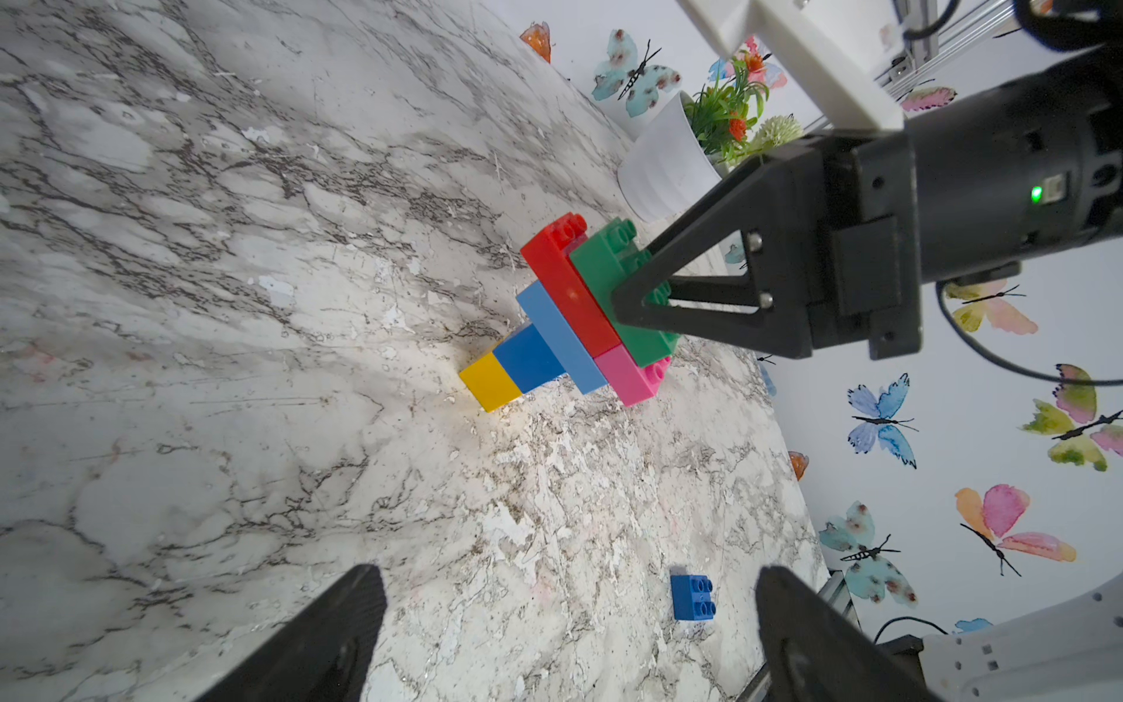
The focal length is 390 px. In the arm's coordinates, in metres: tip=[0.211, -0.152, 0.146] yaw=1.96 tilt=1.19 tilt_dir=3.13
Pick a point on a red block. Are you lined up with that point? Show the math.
Red block: pixel (571, 316)
Spot straight below the gripper: (353, 599)
Gap right in the picture ≈ 0.031 m
Gap up in the picture ≈ 0.106 m
Picture right, in the arm's axes = (cos(yaw), sin(yaw)) = (cos(1.96), sin(1.96)) = (-0.379, 0.925)
Picture up, in the arm's axes = (-sin(yaw), cos(yaw)) = (-0.925, -0.379)
Move = gap right · picture right + gap up · picture up = 0.031 · (-0.379, 0.925) + 0.106 · (-0.925, -0.379) = (-0.110, -0.011) m
New position = tip + move = (0.211, -0.152) + (-0.110, -0.011) = (0.101, -0.163) m
Distance to move = √((-0.110)² + (-0.011)²) = 0.111 m
Lined up (within 0.02 m)? 0.111 ≥ 0.02, so no
